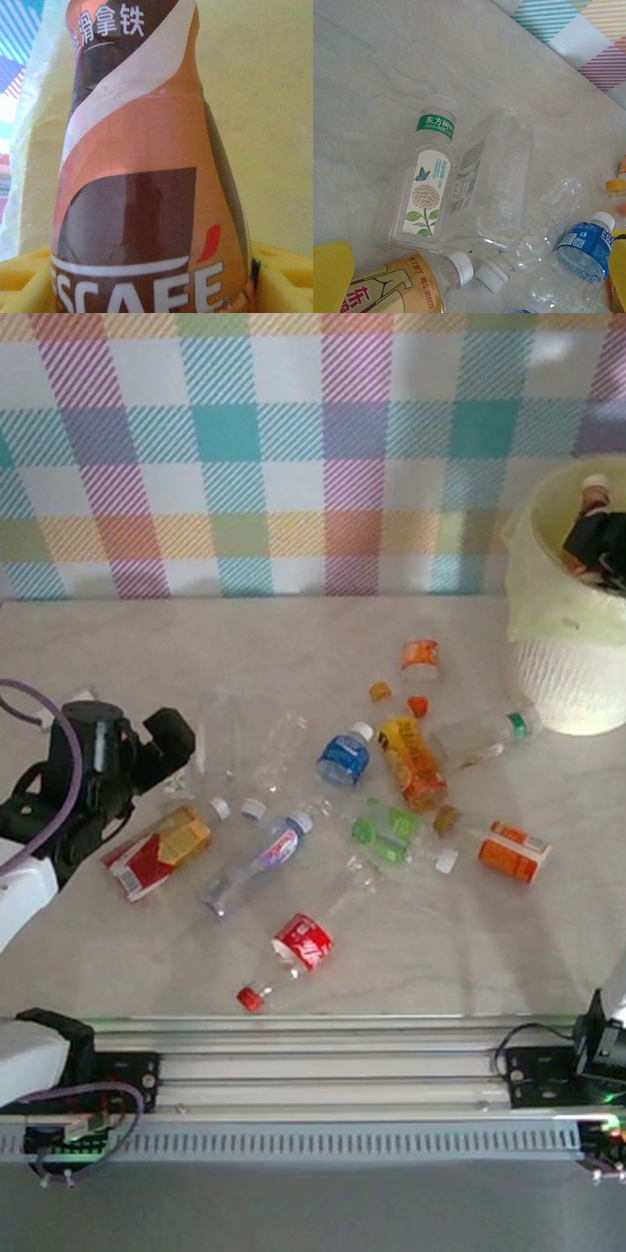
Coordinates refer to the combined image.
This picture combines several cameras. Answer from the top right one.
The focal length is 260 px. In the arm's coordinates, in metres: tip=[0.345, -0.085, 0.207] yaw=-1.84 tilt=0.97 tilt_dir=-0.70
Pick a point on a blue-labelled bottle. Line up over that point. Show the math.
Blue-labelled bottle: at (585, 244)
Going straight down, the gripper lands at: (376, 260)
Error right in the image ≈ 0.225 m
Error up in the image ≈ 0.018 m
Image right, in the arm's axes = (cos(yaw), sin(yaw)) = (cos(-1.84), sin(-1.84)) = (-0.266, -0.964)
Image up, in the arm's axes = (-sin(yaw), cos(yaw)) = (0.964, -0.266)
Move = error right × image right + error up × image up = 0.225 × (-0.266, -0.964) + 0.018 × (0.964, -0.266) = (-0.042, -0.222) m
Target = tip + move = (0.345, -0.085) + (-0.042, -0.222) = (0.303, -0.307) m
Length of the move = √((-0.042)² + (-0.222)²) = 0.226 m
Lined up to begin with (within 0.02 m)? 0.226 ≥ 0.02, so no
